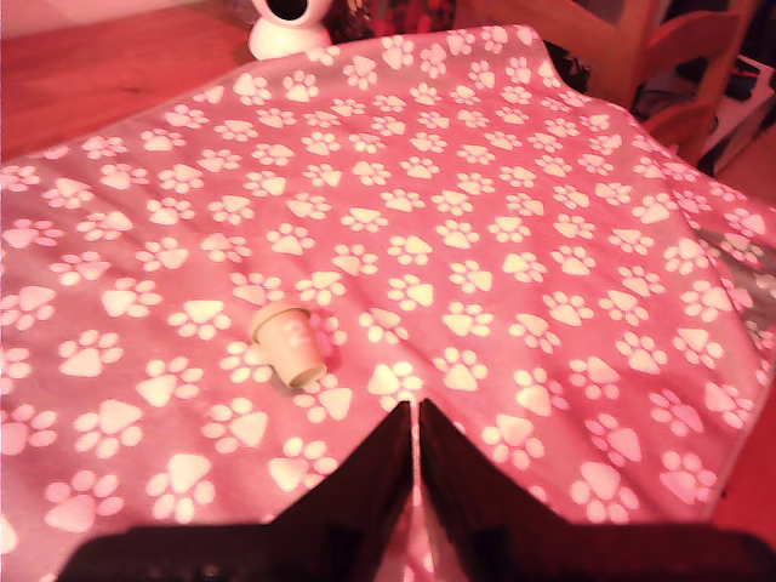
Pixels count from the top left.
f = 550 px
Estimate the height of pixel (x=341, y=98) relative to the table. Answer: Pixel (x=341, y=98) is 0.000 m above the table.
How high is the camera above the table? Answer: The lens's height over the table is 0.263 m.
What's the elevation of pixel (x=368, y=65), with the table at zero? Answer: Pixel (x=368, y=65) is 0.024 m above the table.
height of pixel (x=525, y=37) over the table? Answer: Relative to the table, the height of pixel (x=525, y=37) is 0.036 m.
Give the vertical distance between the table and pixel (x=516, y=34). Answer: Measured up from the table, pixel (x=516, y=34) is at 0.039 m.
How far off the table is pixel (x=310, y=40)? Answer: Relative to the table, the height of pixel (x=310, y=40) is 0.031 m.
